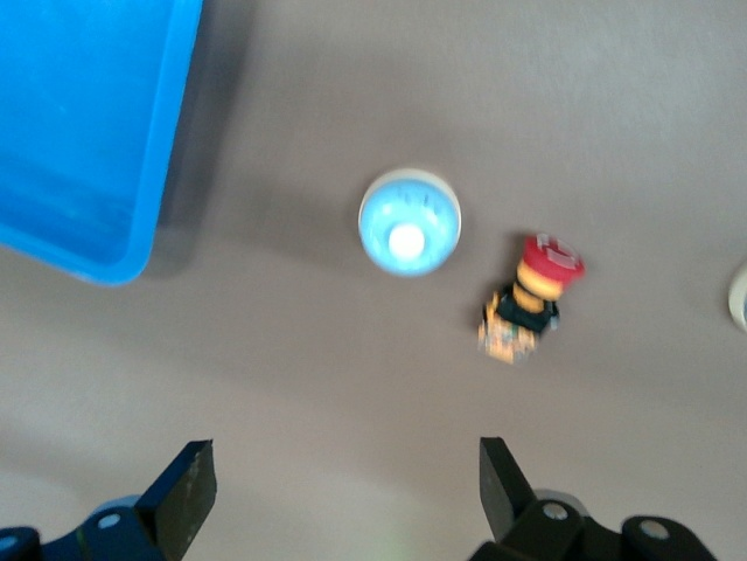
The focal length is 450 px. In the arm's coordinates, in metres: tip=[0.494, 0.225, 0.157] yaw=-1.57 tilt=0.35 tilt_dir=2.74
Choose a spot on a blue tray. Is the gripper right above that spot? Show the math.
Blue tray: pixel (95, 69)
Going straight down, the gripper lands at: (390, 270)
Error right in the image: about -0.178 m
Error up in the image: about 0.126 m
Image right, in the arm's axes = (cos(yaw), sin(yaw)) = (cos(-1.57), sin(-1.57)) = (0.001, -1.000)
Image up, in the arm's axes = (-sin(yaw), cos(yaw)) = (1.000, 0.001)
Move = error right * image right + error up * image up = -0.178 * (0.001, -1.000) + 0.126 * (1.000, 0.001) = (0.126, 0.178) m
Target = tip + move = (0.494, 0.225) + (0.126, 0.178) = (0.620, 0.403) m
Distance to move = sqrt(0.126^2 + 0.178^2) = 0.218 m
Lined up (within 0.02 m)? 0.218 >= 0.02, so no
